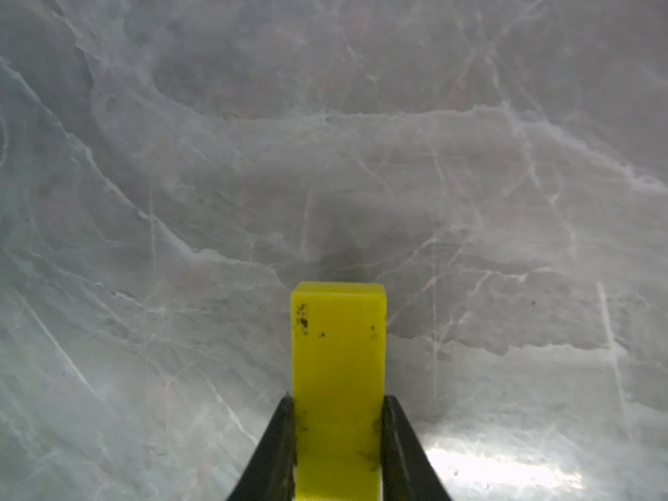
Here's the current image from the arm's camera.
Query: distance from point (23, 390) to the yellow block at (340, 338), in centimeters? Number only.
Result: 16.5
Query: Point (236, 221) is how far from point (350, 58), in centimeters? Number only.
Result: 7.5
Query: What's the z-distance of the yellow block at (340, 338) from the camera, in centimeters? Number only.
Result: 8.4
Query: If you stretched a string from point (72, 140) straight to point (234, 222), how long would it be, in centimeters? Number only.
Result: 8.7
